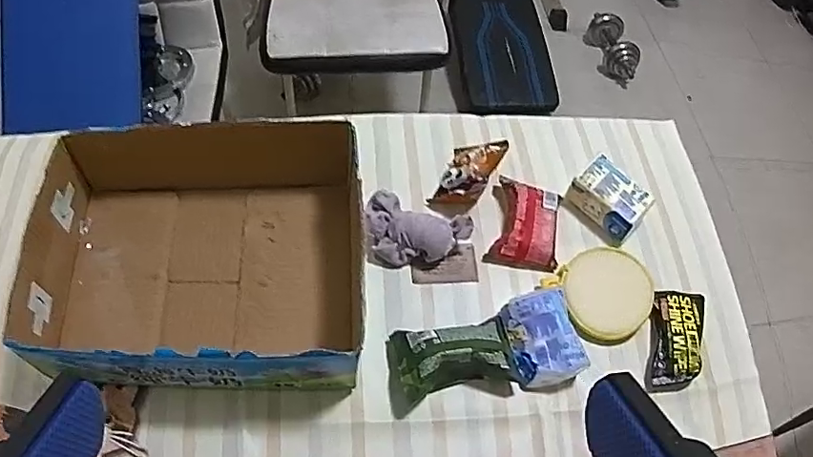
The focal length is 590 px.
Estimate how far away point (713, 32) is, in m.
1.917
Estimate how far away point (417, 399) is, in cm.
52.7
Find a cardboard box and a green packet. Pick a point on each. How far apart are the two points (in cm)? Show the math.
Cardboard box: pixel (193, 256), depth ≈ 60.7 cm
Green packet: pixel (431, 359), depth ≈ 50.6 cm
Difference across the image ≈ 25.3 cm
Depth difference = 60.7 - 50.6 = 10.1 cm
Total distance = sqrt(difference across the image^2 + depth difference^2) = sqrt(25.3^2 + 10.1^2) = 27.2 cm
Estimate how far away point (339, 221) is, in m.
0.625
